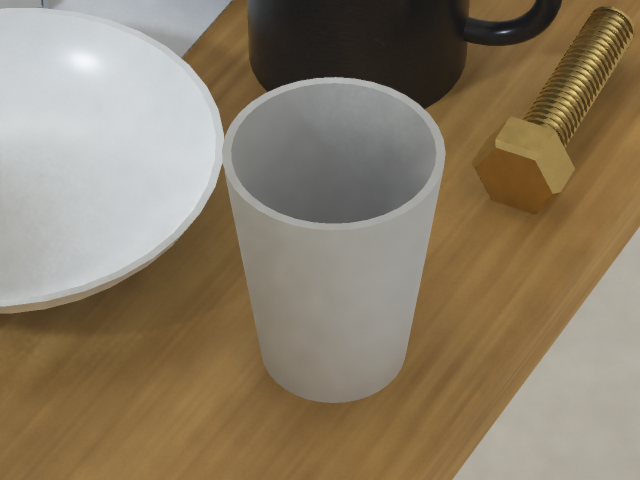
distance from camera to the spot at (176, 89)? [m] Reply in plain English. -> I'd say 0.964 m.
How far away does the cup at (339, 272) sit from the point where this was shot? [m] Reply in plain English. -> 0.830 m.
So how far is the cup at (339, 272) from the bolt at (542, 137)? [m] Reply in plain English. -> About 0.140 m.
